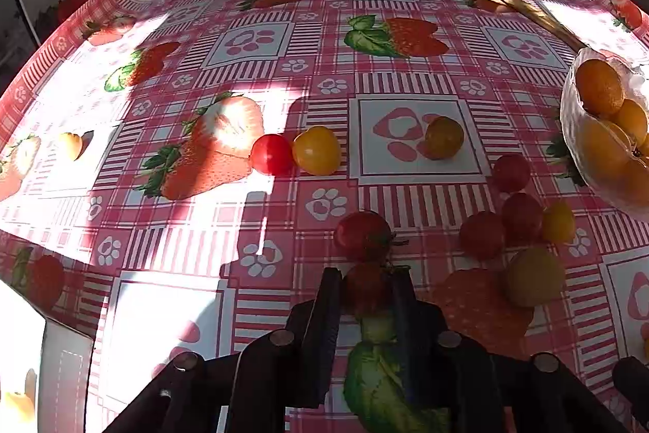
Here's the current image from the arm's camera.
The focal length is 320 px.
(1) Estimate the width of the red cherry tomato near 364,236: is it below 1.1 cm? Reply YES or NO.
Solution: NO
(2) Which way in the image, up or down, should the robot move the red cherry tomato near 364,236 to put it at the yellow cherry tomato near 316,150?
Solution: up
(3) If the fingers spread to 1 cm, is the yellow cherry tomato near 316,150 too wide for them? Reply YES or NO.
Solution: YES
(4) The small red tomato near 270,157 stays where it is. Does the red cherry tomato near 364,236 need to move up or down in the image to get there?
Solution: up
